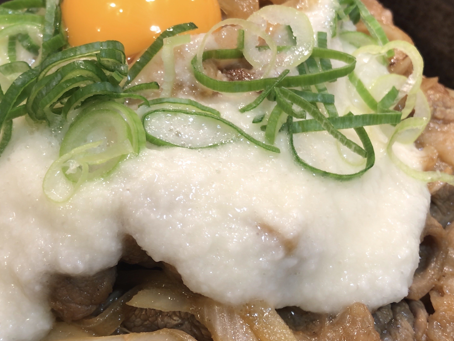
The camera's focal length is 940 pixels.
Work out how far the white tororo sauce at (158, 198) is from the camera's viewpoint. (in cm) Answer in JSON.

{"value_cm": 17.9}

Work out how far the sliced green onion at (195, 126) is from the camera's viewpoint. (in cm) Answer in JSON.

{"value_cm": 18.8}

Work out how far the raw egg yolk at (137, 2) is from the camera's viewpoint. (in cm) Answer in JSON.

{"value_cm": 20.1}

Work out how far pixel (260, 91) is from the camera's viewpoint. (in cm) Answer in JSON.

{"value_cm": 19.4}

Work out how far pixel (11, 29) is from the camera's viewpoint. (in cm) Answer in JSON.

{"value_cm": 21.5}

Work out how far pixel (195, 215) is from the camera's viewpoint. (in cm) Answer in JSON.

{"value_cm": 17.9}

